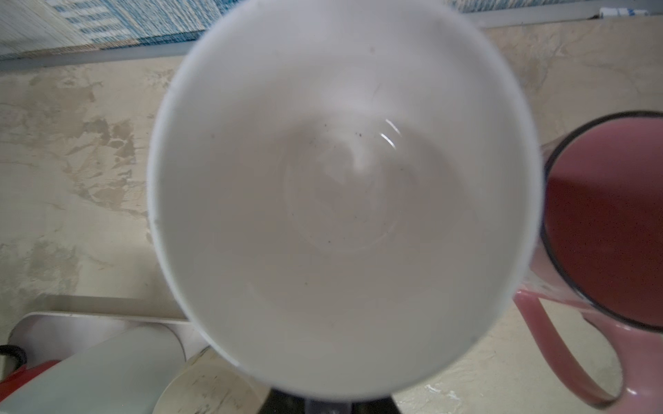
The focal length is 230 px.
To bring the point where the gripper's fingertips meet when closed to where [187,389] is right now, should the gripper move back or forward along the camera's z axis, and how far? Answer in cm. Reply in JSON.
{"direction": "forward", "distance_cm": 5.3}

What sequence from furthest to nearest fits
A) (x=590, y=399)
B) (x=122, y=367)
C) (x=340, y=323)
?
(x=122, y=367) > (x=590, y=399) > (x=340, y=323)

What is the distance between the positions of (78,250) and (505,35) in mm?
520

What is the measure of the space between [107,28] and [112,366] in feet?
1.221

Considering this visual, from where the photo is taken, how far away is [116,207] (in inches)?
10.76

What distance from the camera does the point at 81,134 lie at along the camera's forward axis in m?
0.296

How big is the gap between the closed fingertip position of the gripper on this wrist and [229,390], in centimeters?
10.1

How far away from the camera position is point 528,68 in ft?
0.753

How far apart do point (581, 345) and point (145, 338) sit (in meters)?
0.381

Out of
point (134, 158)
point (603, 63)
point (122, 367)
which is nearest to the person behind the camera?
point (122, 367)

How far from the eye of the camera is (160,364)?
8.10 inches

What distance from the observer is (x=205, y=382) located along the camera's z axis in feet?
0.492

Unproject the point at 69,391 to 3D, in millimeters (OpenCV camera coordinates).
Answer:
(-172, 116, 155)

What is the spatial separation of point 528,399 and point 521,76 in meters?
0.273

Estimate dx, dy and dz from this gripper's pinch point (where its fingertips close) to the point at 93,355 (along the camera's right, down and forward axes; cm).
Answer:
(-18.5, 6.0, 8.8)

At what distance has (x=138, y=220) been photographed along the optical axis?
0.267 m

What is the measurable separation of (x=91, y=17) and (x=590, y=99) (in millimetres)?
557

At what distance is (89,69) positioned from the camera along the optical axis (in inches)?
12.16

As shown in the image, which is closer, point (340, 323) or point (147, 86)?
point (340, 323)

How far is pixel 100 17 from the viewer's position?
0.940 ft

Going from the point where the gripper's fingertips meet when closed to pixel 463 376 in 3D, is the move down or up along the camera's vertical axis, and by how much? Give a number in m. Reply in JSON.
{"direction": "down", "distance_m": 0.088}

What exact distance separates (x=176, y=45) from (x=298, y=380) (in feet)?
1.269

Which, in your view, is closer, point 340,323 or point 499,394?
point 340,323

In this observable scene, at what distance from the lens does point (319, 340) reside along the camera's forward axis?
71 millimetres

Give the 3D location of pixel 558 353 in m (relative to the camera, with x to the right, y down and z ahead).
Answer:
(0.136, 0.081, 0.136)

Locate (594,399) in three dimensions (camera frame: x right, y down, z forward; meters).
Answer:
(0.134, 0.091, 0.117)

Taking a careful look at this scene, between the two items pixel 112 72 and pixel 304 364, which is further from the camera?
pixel 112 72
